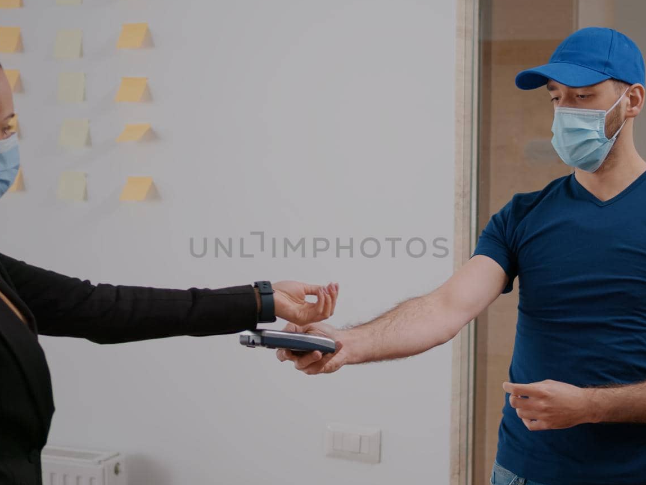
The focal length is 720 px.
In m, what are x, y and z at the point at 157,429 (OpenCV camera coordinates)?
(-0.58, 0.66, 2.52)

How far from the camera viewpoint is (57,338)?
264cm

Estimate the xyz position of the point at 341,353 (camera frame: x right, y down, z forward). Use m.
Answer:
(0.04, 0.23, 1.50)

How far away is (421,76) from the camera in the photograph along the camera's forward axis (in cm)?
218

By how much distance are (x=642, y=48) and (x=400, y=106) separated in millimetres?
685

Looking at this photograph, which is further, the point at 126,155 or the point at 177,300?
the point at 126,155

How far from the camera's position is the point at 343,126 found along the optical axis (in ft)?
7.46

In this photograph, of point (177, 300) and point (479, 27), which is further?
point (479, 27)

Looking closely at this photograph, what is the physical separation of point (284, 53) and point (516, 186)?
849 millimetres

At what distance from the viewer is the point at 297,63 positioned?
231 centimetres

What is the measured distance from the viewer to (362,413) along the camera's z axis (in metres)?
2.28

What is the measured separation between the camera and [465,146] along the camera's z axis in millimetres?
2159

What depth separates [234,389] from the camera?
2422 mm

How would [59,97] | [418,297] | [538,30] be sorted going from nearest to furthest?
[418,297] < [538,30] < [59,97]

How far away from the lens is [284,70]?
2.33 meters

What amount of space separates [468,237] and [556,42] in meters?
0.62

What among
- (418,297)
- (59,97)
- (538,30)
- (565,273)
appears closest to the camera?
(565,273)

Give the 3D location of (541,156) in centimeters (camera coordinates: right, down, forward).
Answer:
(65, -26, 215)

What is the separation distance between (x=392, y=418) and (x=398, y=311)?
31.3 inches

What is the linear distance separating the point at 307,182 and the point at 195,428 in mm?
936

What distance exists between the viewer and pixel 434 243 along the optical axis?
220 cm

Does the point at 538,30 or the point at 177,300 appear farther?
the point at 538,30

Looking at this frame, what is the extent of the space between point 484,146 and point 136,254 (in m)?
1.24
